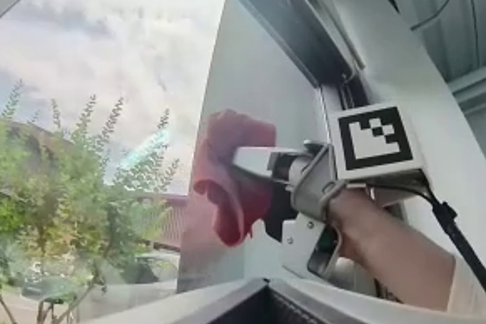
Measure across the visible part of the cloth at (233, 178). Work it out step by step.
True size: about 15.8 cm
Endpoints: (229, 244), (237, 113)
Size in pixels = sqrt((237 - 229)^2 + (244 - 113)^2) = 131 px
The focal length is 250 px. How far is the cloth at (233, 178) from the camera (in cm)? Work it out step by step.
Distance = focal length * true size / size in pixels = 250 * 15.8 / 131 = 30.2 cm
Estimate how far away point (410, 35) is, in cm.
72.1
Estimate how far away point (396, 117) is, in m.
0.194
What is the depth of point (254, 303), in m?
0.094
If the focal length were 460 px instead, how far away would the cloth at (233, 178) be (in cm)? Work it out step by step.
Distance = focal length * true size / size in pixels = 460 * 15.8 / 131 = 55.5 cm
